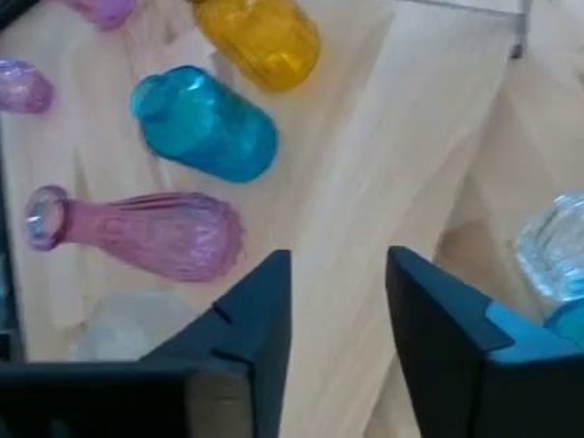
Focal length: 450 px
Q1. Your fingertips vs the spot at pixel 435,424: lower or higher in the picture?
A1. The fingertips are higher in the picture.

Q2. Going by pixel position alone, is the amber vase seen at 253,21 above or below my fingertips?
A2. The amber vase seen at 253,21 appears above the fingertips in the image.

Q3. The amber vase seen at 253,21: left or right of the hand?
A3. Aligning the TCP with the amber vase seen at 253,21 requires a shift to the left.

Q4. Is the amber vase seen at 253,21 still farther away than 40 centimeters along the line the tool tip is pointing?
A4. Nope

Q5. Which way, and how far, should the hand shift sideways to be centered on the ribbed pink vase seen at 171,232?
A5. Laterally, the ribbed pink vase seen at 171,232 lies away from the gripper tips by 9.3 centimeters left.

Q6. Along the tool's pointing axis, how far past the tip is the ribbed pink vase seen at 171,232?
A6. The fingertips would draw even with the ribbed pink vase seen at 171,232 after a forward move of 16.9 centimeters.

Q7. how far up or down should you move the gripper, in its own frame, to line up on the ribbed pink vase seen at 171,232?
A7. In the gripper's own frame, the vertical correction needed to align with the ribbed pink vase seen at 171,232 is 7.3 centimeters down.

